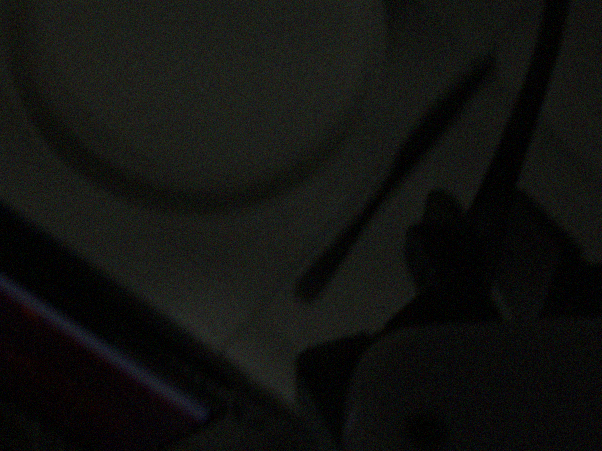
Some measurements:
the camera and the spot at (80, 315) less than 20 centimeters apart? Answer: No.
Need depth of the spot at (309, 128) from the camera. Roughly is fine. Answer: 34 centimeters.
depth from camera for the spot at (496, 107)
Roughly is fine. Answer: 35 centimeters.
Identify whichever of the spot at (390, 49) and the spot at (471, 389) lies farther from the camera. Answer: The spot at (390, 49).
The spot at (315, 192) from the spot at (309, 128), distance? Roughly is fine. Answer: 5 centimeters.
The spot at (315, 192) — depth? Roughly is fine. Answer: 35 centimeters.
